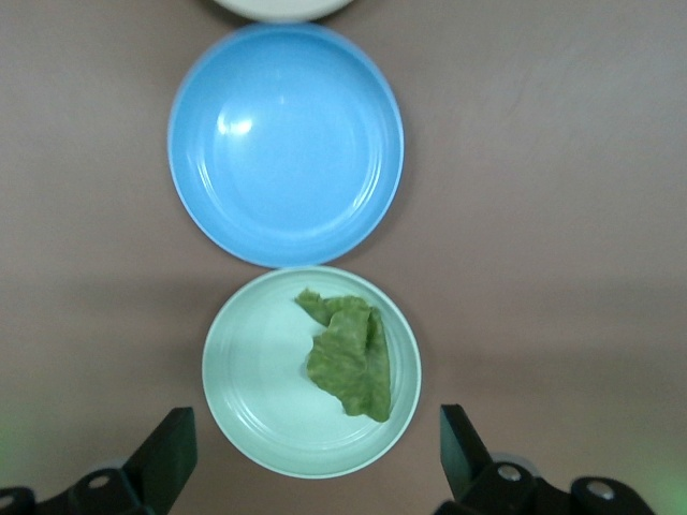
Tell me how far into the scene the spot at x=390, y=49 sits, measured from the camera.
35.1 cm
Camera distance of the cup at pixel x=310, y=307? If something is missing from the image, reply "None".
None
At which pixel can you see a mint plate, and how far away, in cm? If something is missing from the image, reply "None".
x=257, y=397, 41.0 cm
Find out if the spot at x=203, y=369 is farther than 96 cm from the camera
No
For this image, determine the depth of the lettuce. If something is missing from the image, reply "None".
38.7 cm
